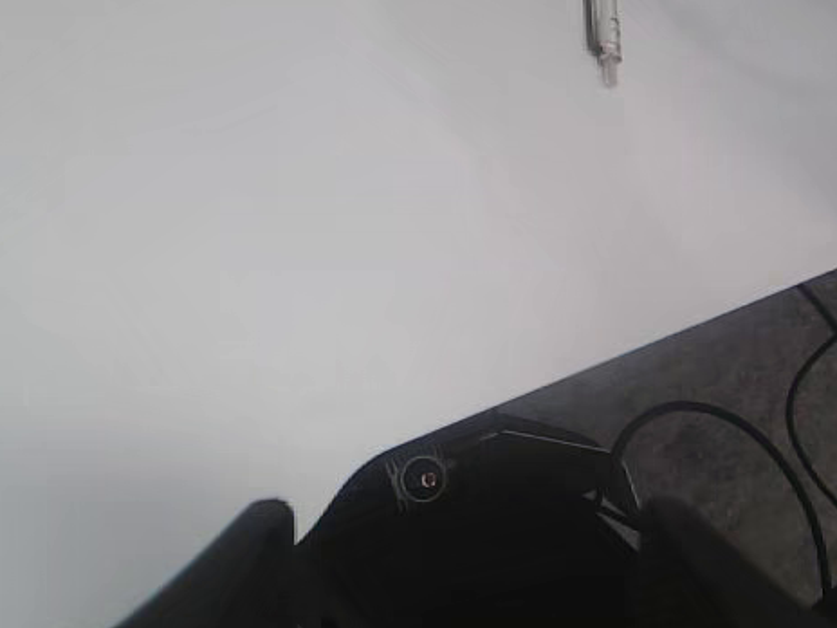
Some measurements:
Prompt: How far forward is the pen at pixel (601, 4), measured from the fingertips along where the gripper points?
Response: About 35.1 cm

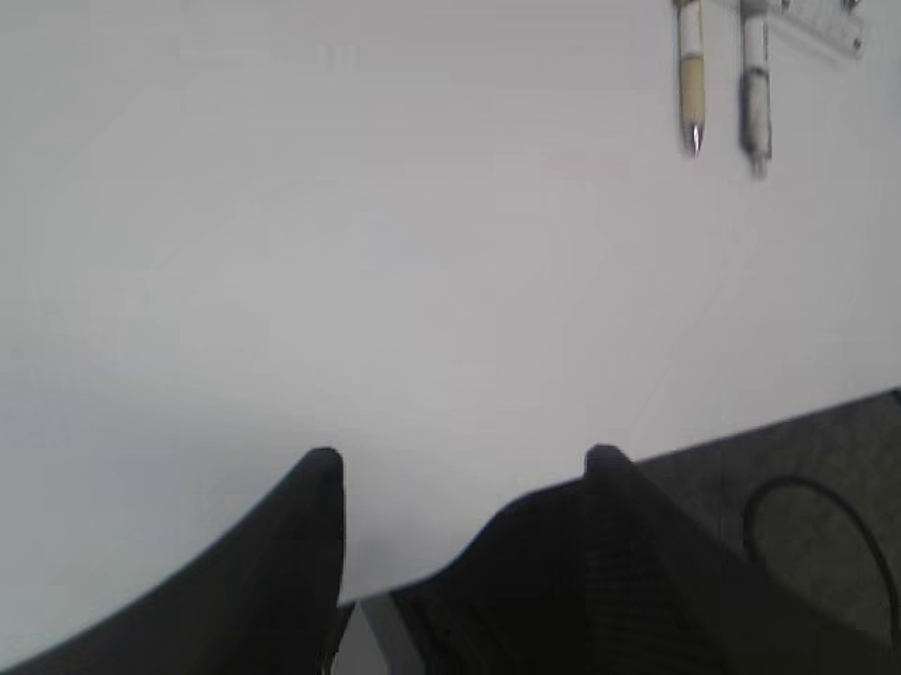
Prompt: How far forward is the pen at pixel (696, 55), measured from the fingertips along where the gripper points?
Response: About 29.7 cm

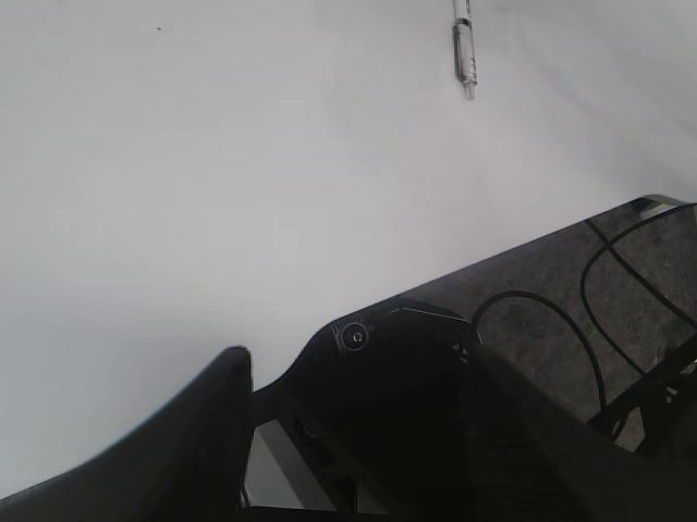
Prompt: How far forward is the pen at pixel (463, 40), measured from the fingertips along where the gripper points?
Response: About 35.2 cm

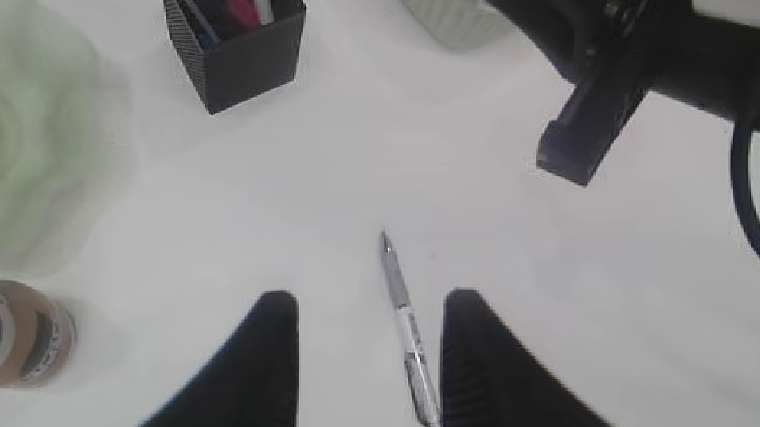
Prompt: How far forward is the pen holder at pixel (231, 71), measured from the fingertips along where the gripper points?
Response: About 36.2 cm

